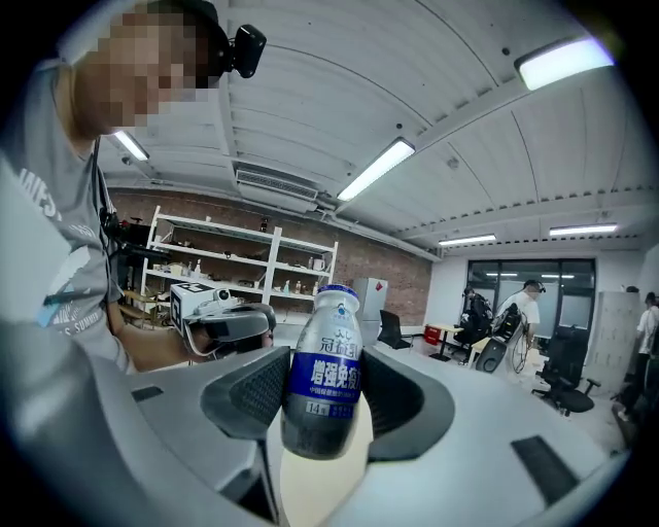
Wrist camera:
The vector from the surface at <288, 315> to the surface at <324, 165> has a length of 103.7 inches.
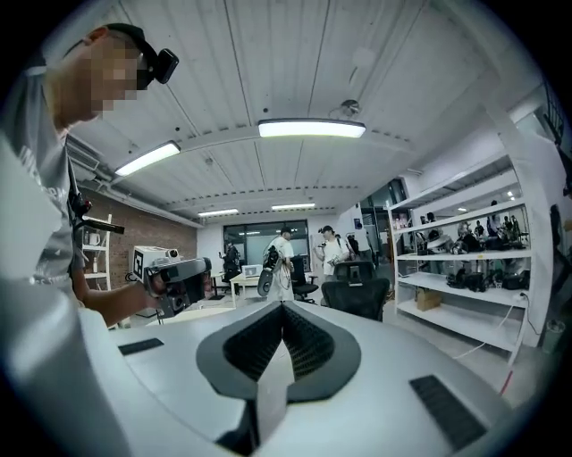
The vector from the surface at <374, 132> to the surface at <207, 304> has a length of 211.7 inches.
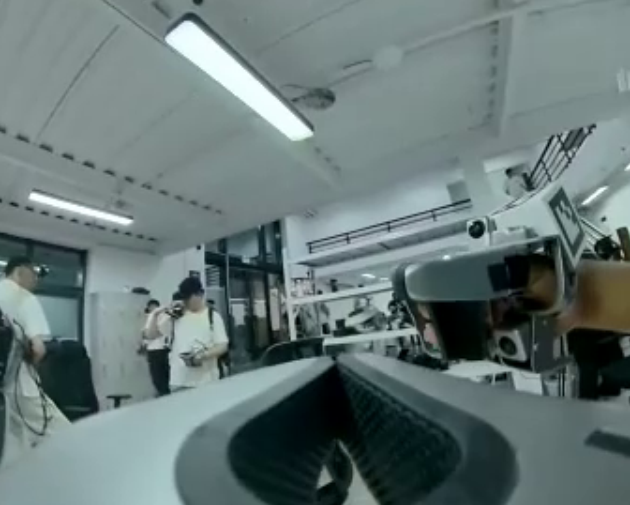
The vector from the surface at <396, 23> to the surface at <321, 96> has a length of 30.6 inches.
